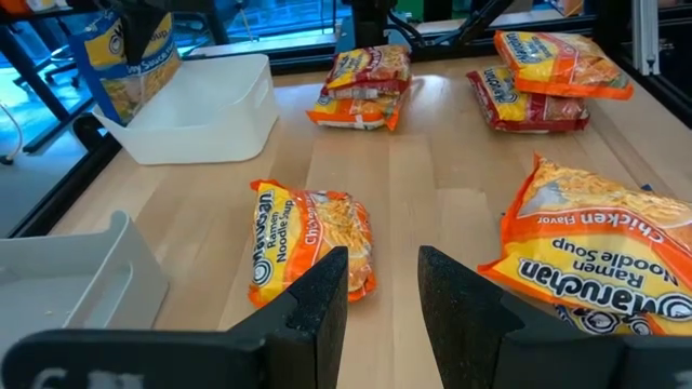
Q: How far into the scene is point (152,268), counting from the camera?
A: The camera's distance to point (152,268) comes out to 11.4 inches.
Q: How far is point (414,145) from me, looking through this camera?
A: The estimated depth of point (414,145) from the camera is 16.4 inches.
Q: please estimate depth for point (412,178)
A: The distance between the lens and point (412,178) is 14.8 inches.
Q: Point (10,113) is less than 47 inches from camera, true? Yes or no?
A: no
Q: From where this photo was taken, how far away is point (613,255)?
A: Looking through the camera, point (613,255) is about 8.5 inches away.
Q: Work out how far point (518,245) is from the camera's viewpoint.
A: The camera's distance to point (518,245) comes out to 9.9 inches.
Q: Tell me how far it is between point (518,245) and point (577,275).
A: The estimated distance from point (577,275) to point (518,245) is 1.6 inches.
